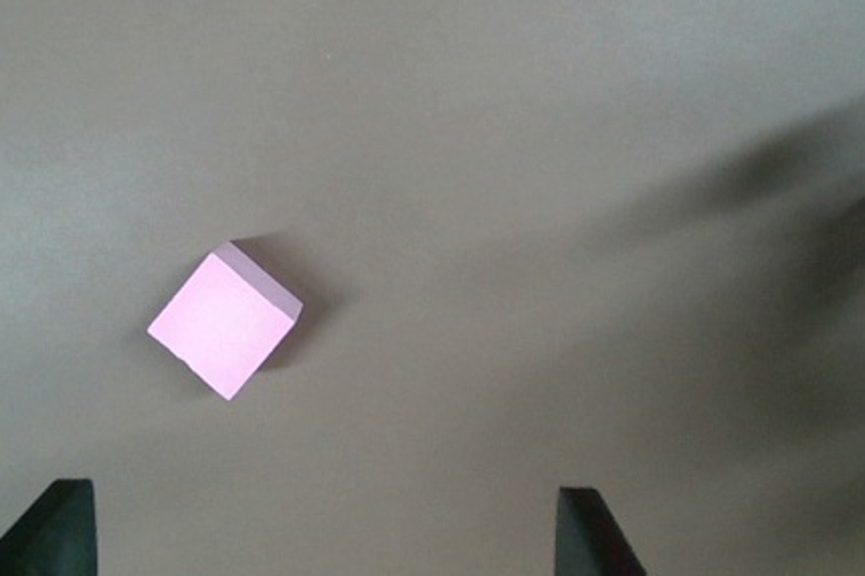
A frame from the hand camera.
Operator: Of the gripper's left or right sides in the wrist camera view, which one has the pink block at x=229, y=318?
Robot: left
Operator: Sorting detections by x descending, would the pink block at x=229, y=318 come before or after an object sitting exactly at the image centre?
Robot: after
